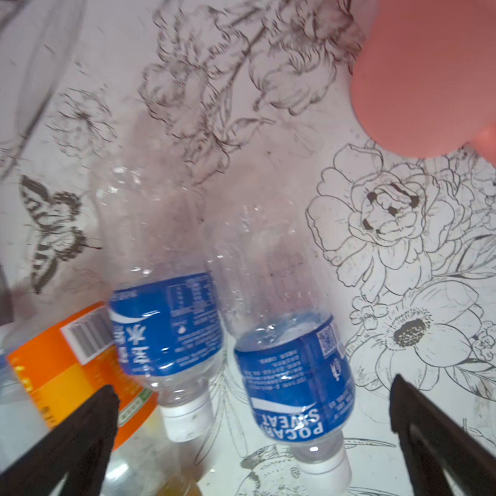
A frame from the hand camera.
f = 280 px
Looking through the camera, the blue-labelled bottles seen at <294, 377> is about 14.4cm away.
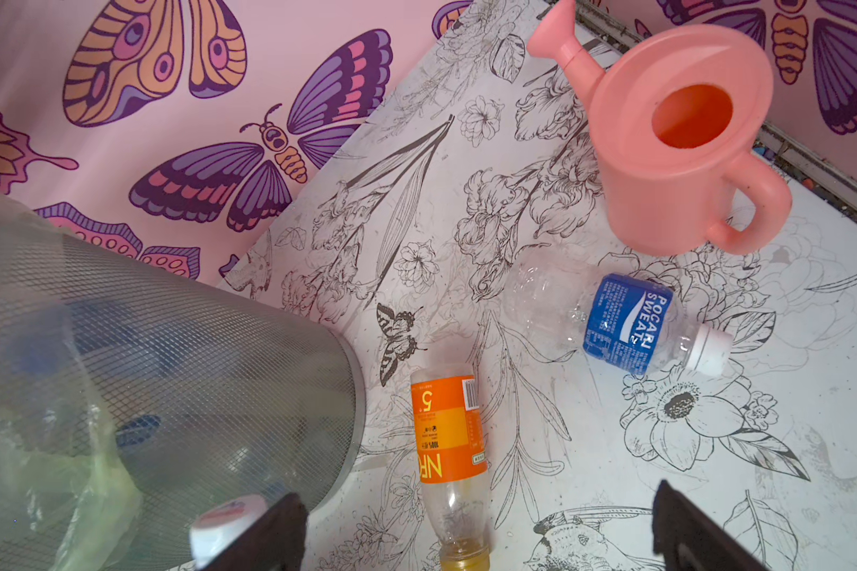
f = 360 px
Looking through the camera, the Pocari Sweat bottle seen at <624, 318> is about 25.0cm away.
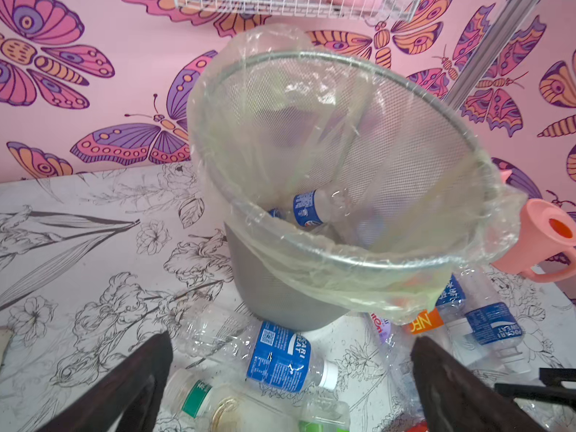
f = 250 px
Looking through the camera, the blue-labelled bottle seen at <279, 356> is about 30.5cm away.
